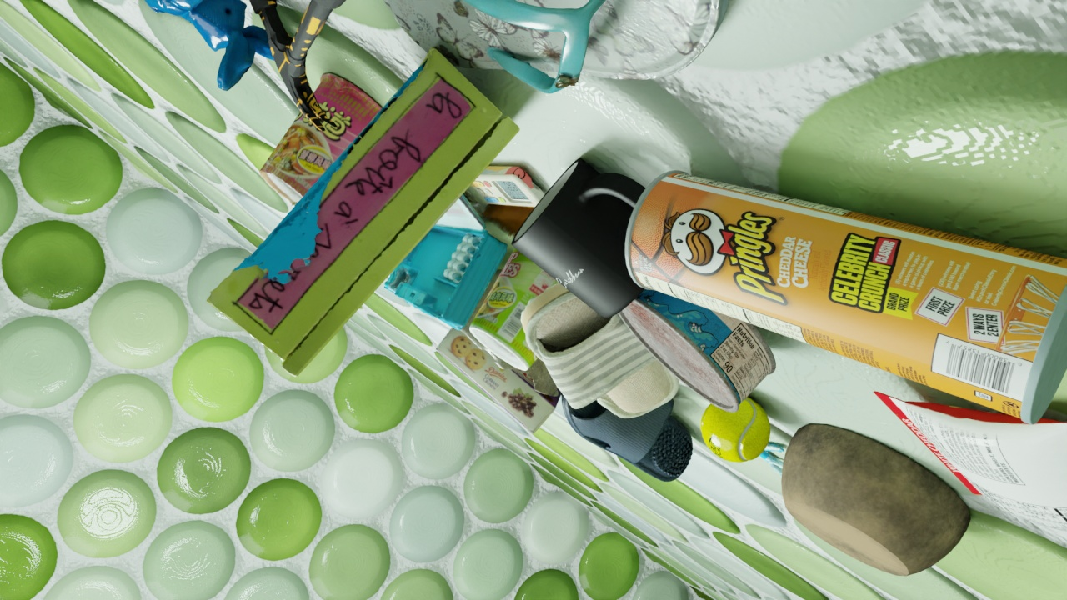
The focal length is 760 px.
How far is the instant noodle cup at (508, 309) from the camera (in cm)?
74.1
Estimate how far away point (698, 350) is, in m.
0.576
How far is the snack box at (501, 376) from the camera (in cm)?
89.5
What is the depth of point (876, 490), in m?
0.667
